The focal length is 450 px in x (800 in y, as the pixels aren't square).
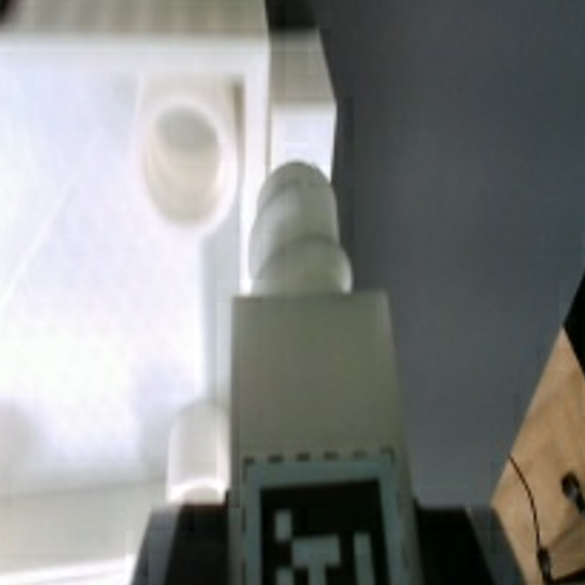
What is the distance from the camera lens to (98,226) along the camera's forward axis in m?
0.178

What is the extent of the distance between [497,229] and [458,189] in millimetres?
29

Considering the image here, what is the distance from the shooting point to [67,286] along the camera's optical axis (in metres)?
0.187

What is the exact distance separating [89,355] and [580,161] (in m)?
0.226

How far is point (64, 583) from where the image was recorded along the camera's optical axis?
23.0cm

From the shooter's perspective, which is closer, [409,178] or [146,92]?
[146,92]

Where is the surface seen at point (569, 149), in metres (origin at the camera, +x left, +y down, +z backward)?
(-0.122, -0.035, -0.201)

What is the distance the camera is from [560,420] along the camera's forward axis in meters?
1.555

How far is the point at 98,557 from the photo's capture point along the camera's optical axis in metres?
0.229

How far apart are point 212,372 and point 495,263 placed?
5.57 inches

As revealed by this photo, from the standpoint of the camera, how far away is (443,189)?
199 mm

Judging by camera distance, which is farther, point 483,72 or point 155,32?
point 483,72

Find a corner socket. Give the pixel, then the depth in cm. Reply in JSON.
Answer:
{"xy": [181, 144], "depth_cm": 15.3}

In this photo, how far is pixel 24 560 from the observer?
0.230 meters

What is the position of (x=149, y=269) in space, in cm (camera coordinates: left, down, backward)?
(6.0, -0.5, -19.0)

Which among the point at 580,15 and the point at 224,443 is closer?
the point at 580,15

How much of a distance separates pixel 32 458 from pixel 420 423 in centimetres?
20.9

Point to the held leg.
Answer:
[315,341]

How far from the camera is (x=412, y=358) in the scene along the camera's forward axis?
0.242 m
